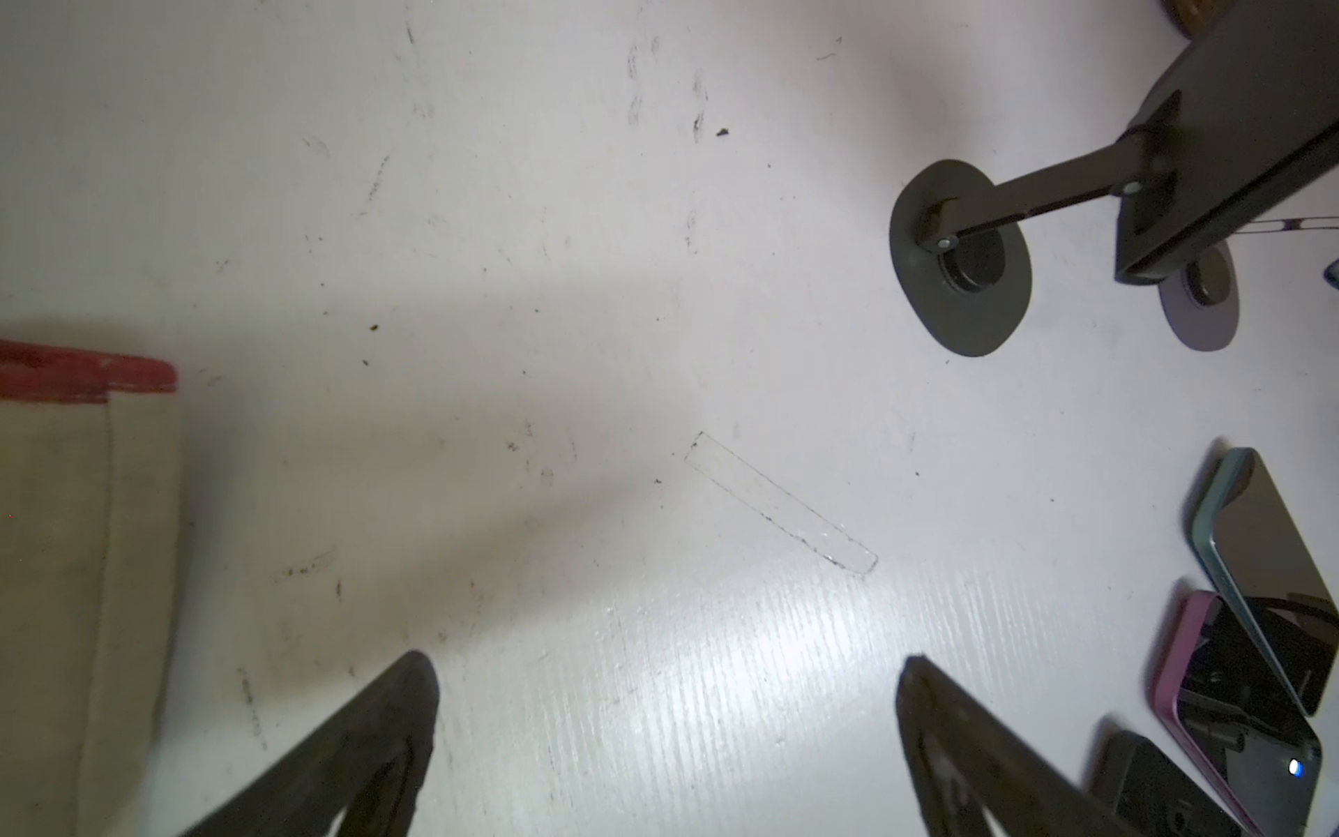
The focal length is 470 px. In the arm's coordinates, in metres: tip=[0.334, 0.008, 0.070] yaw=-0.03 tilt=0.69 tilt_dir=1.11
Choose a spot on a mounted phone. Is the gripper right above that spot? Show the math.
Mounted phone: pixel (1155, 797)
Going straight down, the gripper lands at: (607, 609)
Error right in the picture ≈ 0.256 m
Error up in the picture ≈ -0.096 m
Picture right, in the arm's axes = (cos(yaw), sin(yaw)) = (cos(-0.03), sin(-0.03)) = (1.000, -0.030)
Picture up, in the arm's axes = (-sin(yaw), cos(yaw)) = (0.030, 1.000)
Move = error right × picture right + error up × picture up = 0.256 × (1.000, -0.030) + (-0.096) × (0.030, 1.000) = (0.253, -0.104) m
New position = tip + move = (0.334, 0.008) + (0.253, -0.104) = (0.587, -0.096) m
Distance to move = √(0.253² + (-0.104)²) = 0.274 m
Lined up (within 0.02 m)? 0.274 ≥ 0.02, so no
